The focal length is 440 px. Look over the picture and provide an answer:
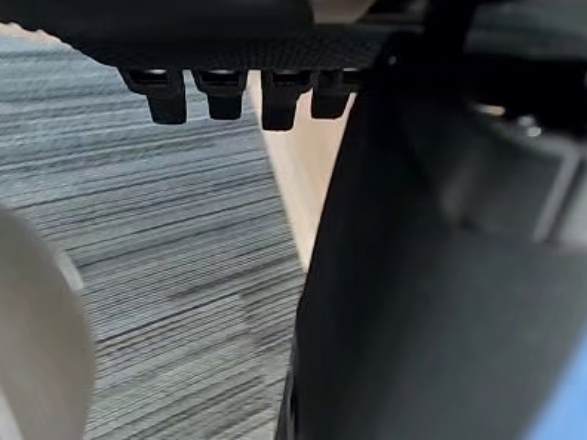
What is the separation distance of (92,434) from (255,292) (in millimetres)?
266

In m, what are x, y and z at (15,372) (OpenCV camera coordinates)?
(-0.102, 0.056, 0.156)

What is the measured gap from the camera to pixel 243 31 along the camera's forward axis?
6.3 cm

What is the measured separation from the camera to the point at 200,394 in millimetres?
576

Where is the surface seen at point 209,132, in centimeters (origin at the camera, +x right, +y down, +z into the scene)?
(-12.4, -13.1, 63.9)

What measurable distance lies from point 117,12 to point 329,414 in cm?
6.4

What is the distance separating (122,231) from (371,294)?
1.784 feet

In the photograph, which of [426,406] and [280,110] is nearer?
[426,406]

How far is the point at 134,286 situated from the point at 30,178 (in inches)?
7.20

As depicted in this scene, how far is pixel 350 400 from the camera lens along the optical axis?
0.063 metres

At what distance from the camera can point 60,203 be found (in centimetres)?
51.4

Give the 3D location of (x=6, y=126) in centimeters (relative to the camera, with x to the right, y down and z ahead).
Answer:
(-34.4, -11.2, 49.1)

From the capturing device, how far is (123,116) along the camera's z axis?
22.51 inches

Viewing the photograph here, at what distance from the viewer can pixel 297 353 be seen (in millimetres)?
71

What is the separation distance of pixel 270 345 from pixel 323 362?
1.963 ft

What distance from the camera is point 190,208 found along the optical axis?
1.987ft

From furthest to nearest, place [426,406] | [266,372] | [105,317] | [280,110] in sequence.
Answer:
[266,372] → [105,317] → [280,110] → [426,406]

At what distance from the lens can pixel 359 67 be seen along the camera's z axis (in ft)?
0.263

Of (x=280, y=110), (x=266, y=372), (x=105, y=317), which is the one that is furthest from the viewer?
(x=266, y=372)

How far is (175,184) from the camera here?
59.9 centimetres

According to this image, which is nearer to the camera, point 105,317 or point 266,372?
point 105,317

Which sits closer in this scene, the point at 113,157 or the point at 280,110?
the point at 280,110
